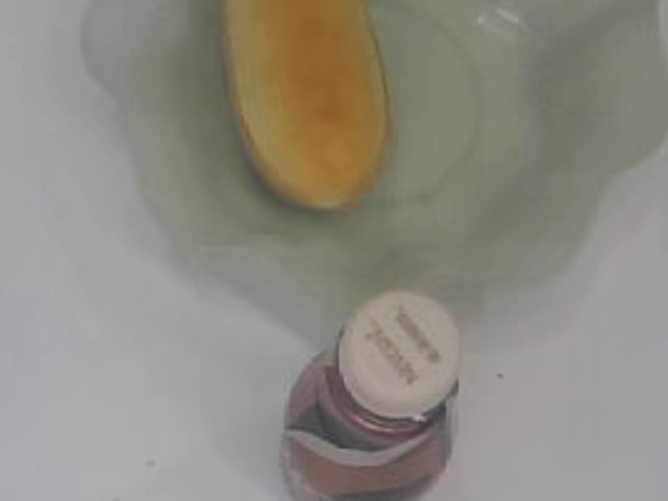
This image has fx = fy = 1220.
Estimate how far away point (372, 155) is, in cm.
44.4
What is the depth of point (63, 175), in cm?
49.0
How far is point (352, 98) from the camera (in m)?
0.441
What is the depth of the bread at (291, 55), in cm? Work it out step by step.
True size ≈ 5.3 cm
Opposite edges: (230, 70), (371, 38)
Apparent size = sqrt((371 - 230)^2 + (70 - 38)^2) = 145 px
Depth = focal length * true size / apparent size = 1220 * 5.3 / 145 = 44.6 cm
